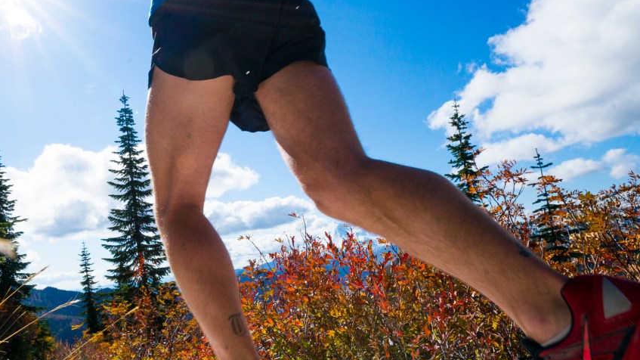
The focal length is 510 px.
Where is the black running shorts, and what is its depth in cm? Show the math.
Location: (238, 32)
Endpoints: (153, 41), (318, 23)
Apparent span = √((318 − 153)² + (41 − 23)²) = 166 px
True span ≈ 36.7 cm
Depth = focal length × true span ÷ apparent span = 510 × 36.7 ÷ 166 = 112.8 cm
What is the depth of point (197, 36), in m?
1.130
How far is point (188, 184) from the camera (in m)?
1.283
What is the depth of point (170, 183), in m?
1.279
